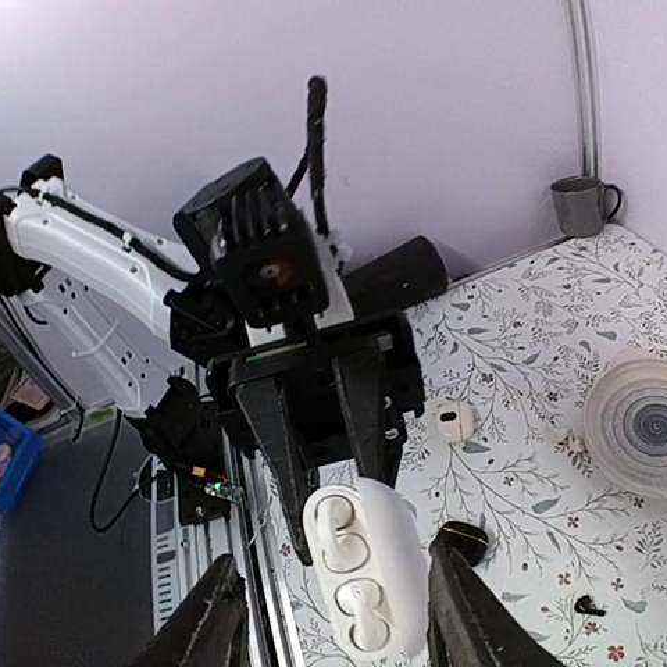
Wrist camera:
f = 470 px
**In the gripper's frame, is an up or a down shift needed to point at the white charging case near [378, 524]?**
down

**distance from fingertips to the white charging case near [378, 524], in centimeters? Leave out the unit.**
5.6

